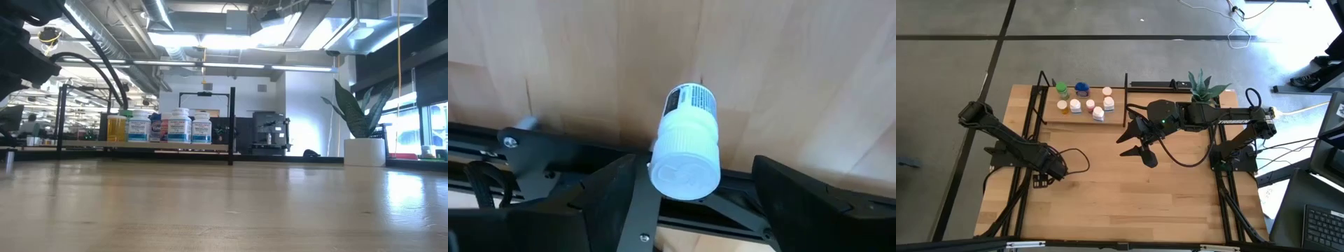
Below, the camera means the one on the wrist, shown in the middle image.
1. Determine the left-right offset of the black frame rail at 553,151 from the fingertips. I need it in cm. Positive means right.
-8.8
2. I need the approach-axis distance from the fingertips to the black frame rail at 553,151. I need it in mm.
35
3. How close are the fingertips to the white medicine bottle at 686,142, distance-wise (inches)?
0.8
